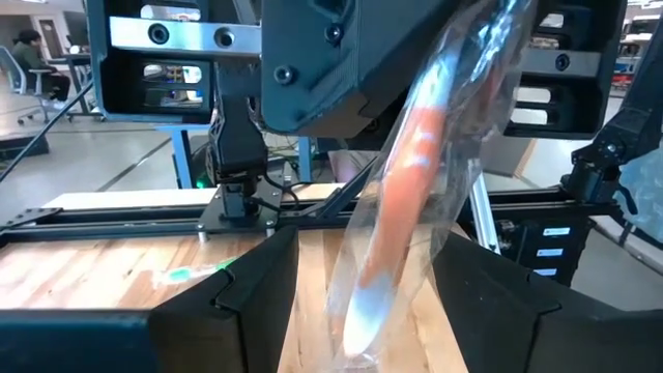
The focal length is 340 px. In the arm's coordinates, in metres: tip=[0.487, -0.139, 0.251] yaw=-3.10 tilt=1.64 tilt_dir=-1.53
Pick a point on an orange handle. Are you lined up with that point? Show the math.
Orange handle: at (409, 187)
Spot straight below the gripper: (364, 248)
Error right in the image: about 0.007 m
Error up in the image: about -0.022 m (as if seen from straight overhead; perspective puts the point's pixel above the landing spot)
Image right, in the arm's axes = (cos(yaw), sin(yaw)) = (cos(-3.10), sin(-3.10)) = (-0.999, -0.042)
Image up, in the arm's axes = (-sin(yaw), cos(yaw)) = (0.042, -0.999)
Move = error right * image right + error up * image up = 0.007 * (-0.999, -0.042) + (-0.022) * (0.042, -0.999) = (-0.008, 0.022) m
Goal = tip + move = (0.487, -0.139) + (-0.008, 0.022) = (0.479, -0.117) m
Distance to move = sqrt((-0.008)^2 + 0.022^2) = 0.023 m
Lined up (within 0.02 m)? 0.023 >= 0.02, so no
